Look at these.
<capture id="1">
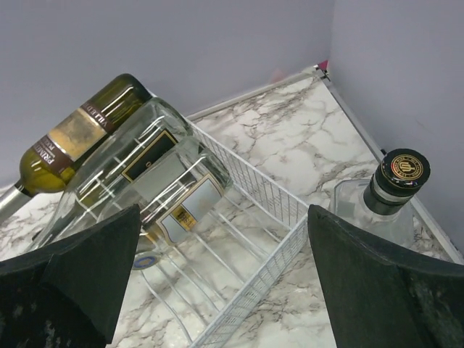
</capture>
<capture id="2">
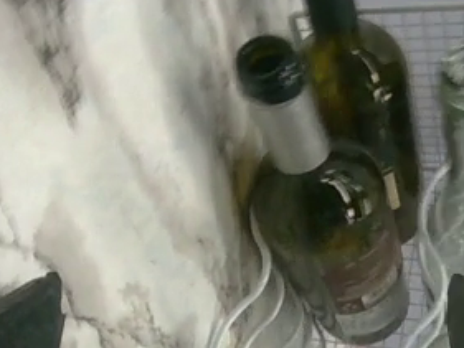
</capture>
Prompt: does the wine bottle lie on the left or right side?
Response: Right.

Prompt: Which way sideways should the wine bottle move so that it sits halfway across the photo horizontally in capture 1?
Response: Right.

